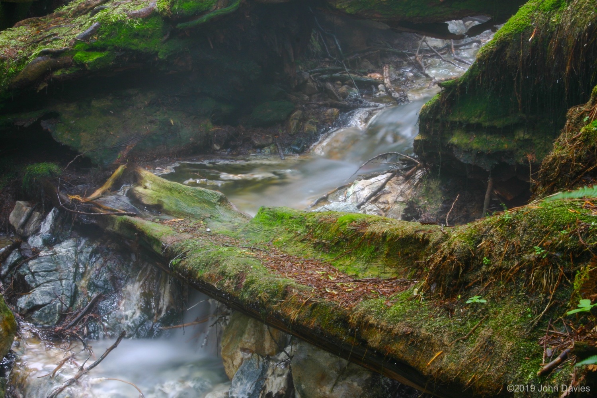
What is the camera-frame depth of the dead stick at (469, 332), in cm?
238.9
